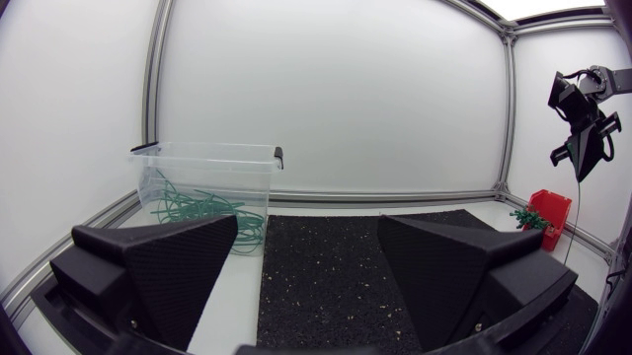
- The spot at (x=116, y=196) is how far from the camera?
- 15.6 inches.
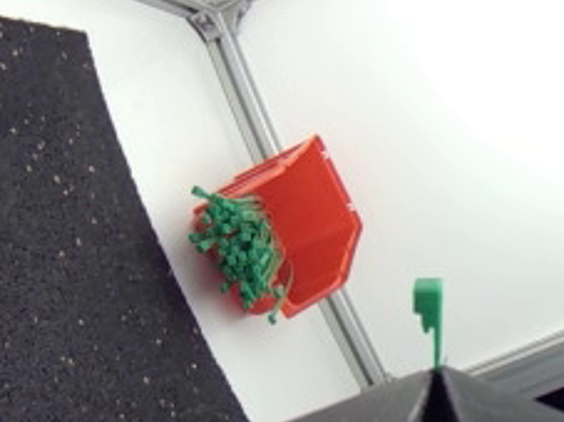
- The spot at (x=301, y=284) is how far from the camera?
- 25.4 inches.
